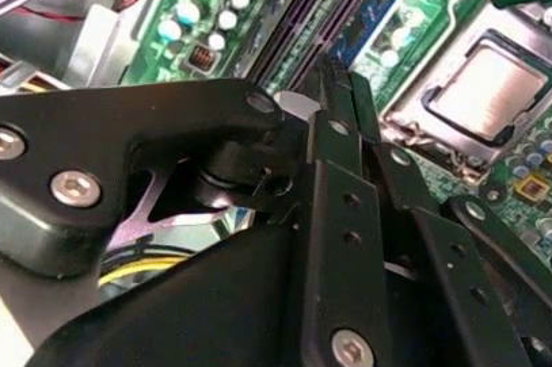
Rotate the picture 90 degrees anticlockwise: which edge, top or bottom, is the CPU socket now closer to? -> Top.
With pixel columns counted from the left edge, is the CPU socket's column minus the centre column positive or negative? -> Positive.
